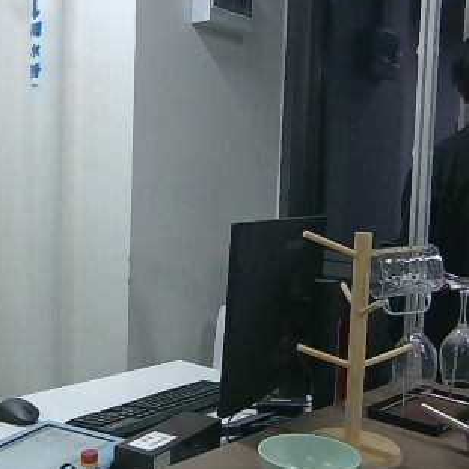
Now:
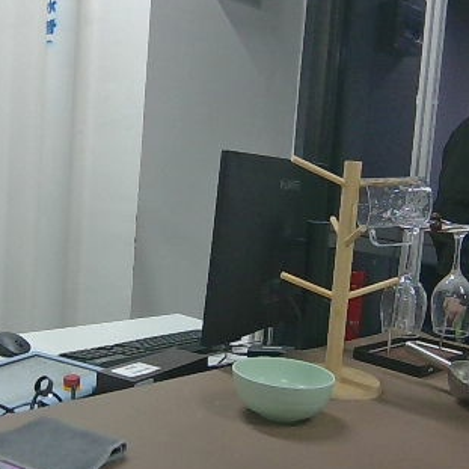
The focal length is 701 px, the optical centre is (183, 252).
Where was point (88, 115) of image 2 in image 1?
[76, 157]
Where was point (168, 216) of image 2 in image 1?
[160, 254]
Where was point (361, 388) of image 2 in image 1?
[381, 456]
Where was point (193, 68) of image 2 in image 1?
[179, 107]
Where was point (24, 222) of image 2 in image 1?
[16, 265]
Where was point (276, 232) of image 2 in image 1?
[283, 293]
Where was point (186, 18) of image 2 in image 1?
[170, 58]
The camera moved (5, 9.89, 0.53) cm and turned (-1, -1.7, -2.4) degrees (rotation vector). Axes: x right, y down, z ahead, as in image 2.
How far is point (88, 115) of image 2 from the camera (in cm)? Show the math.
In image 1: (76, 157)
Lens distortion: small
With the camera's turn undone = (76, 157) rotated by (1, 1.7, 2.4) degrees = (101, 141)
Shift in y = 141 − 115 = 26 px
Pixels from centre = 141 − 252 = -111 px
Depth = (focal length × move down − pixels from centre × move ahead) / shift = (701 × 9.89 − (-111) × 0.53) / 26 = (6932.89 − (-58.83)) / 26 = 6991.72 / 26 = 268.9 cm
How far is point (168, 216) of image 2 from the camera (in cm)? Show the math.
In image 1: (160, 254)
Lens distortion: small
With the camera's turn undone = (160, 254) rotated by (1, 1.7, 2.4) degrees = (181, 241)
Shift in y = 241 − 216 = 25 px
Pixels from centre = 241 − 252 = -11 px
Depth = (focal length × move down − pixels from centre × move ahead) / shift = (701 × 9.89 − (-11) × 0.53) / 25 = (6932.89 − (-5.83)) / 25 = 6938.72 / 25 = 277.5 cm
